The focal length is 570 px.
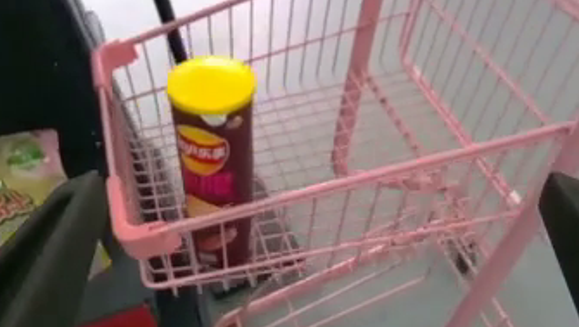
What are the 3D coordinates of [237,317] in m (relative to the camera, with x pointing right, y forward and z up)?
(-0.099, 1.053, -0.294)

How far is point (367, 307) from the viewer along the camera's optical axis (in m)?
1.162

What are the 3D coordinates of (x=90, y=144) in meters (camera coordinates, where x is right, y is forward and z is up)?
(-0.295, 0.835, 0.027)

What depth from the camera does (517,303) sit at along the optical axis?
1183 millimetres

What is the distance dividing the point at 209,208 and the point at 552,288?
0.972m

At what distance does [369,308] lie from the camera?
116.5 centimetres

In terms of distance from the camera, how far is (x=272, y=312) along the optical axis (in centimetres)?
115.7

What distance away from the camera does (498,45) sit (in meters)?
1.775

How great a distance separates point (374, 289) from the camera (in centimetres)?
119.6

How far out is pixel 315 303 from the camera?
3.789 ft

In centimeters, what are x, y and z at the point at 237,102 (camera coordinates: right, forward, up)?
(-3.9, 42.7, 4.4)

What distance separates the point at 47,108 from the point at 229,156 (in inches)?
16.92

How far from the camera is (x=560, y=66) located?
1.705 m

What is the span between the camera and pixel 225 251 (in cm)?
53.4
